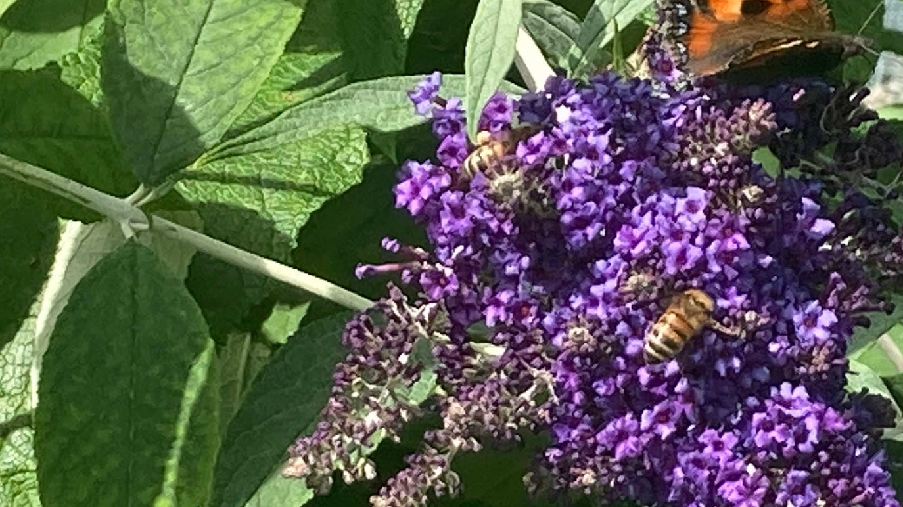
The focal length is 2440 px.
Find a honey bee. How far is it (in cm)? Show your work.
Location: (681, 326)
Edges: (643, 354), (714, 300)
Span in the image = sqrt((714 - 643)^2 + (354 - 300)^2) = 89 px
Real span ≈ 1.4 cm
Depth = focal length * real span / span in the image = 2440 * 1.4 / 89 = 38.4 cm
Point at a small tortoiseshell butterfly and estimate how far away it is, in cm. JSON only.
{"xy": [746, 4], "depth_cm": 41.7}
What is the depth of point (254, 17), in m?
0.454
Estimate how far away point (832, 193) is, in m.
0.412
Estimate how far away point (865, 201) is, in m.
0.411
